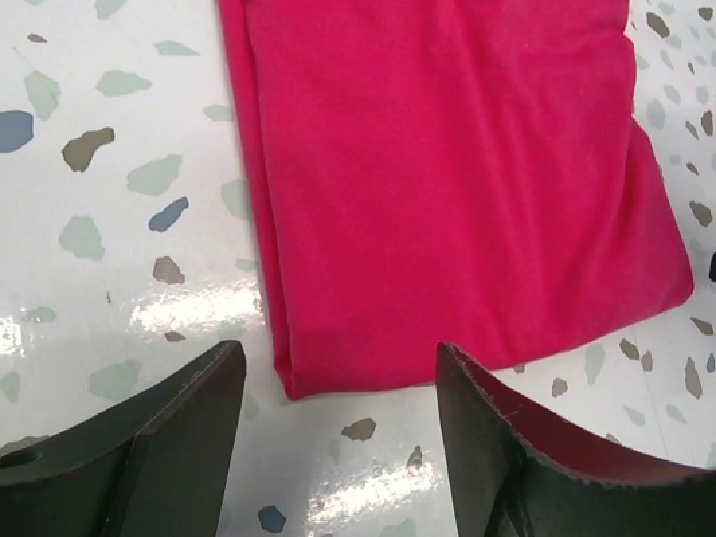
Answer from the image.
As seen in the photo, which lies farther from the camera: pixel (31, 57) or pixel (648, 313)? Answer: pixel (648, 313)
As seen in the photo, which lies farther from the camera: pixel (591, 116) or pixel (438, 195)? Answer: pixel (591, 116)
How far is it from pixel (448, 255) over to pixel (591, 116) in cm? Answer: about 10.9 centimetres
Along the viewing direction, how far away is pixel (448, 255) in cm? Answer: about 21.3 centimetres
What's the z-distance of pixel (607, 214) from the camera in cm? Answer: about 23.6 centimetres
